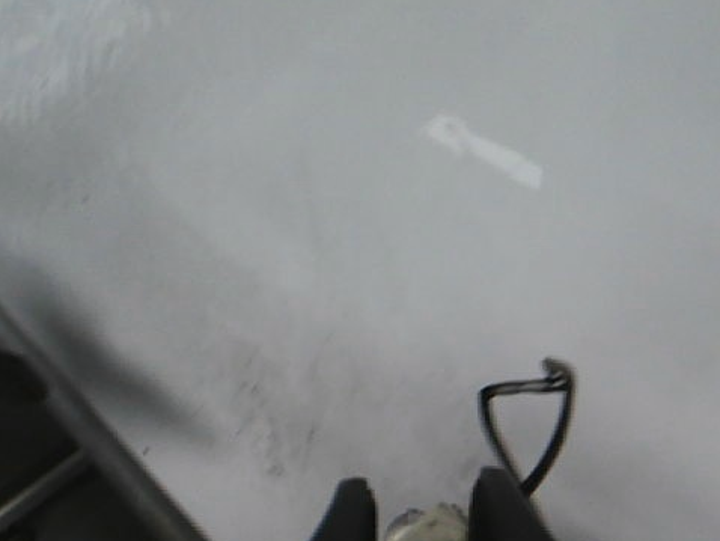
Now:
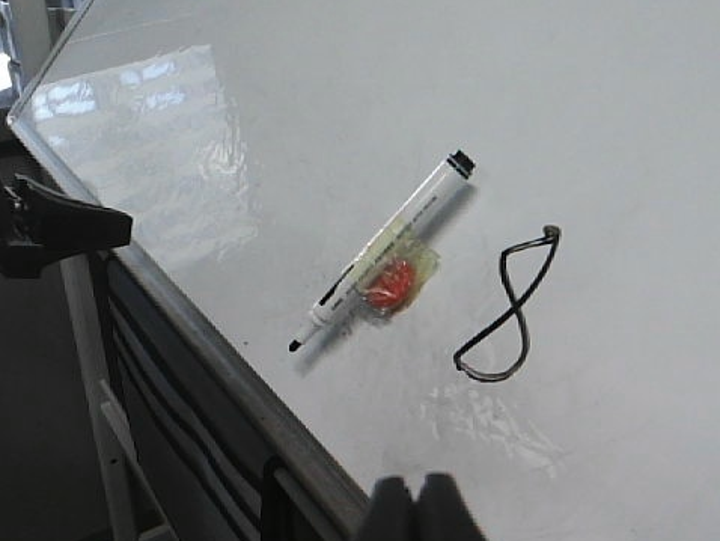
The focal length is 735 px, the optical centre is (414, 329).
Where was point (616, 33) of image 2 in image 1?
out of view
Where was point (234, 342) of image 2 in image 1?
[131, 443]
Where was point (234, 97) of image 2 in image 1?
[17, 28]
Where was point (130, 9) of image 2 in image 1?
out of view
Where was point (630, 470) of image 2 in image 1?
out of view
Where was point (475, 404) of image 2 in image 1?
out of view
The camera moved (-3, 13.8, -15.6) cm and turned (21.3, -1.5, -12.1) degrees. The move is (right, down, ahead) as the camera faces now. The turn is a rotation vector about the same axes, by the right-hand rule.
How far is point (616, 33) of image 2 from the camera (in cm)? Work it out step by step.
Same point in image 1: out of view, so can't triangulate
Depth ≈ 36.2 cm
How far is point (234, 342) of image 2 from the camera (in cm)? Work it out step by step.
Same point in image 1: (131, 443)
Lens distortion: small
Without the rotation = (131, 443) rotated by (-21.3, 1.5, 12.1) degrees = (69, 678)
Disparity in y = 678 - 342 = 336 px
Pixels from centre = 678 - 329 = 349 px
Depth = (focal length · move down - pixels from centre · move ahead) / disparity = (735 · 13.8 - 349 · (-15.6)) / 336 = (10143 - (-5444.4)) / 336 = 15587.4 / 336 = 46.4 cm
